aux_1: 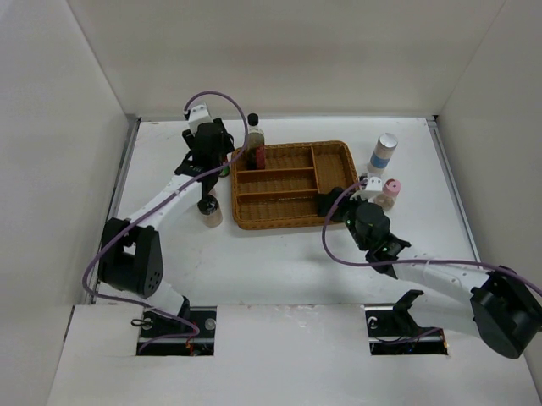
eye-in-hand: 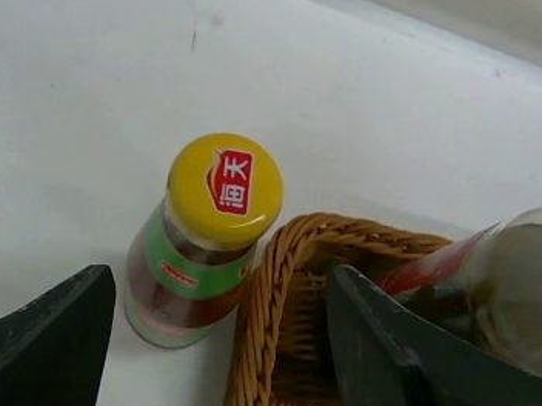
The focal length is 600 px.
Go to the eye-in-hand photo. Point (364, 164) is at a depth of 40.4 centimetres.
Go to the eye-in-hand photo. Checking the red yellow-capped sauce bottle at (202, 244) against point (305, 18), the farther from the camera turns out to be point (305, 18).
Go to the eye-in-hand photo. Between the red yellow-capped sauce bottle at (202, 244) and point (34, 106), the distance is 23.6 centimetres.
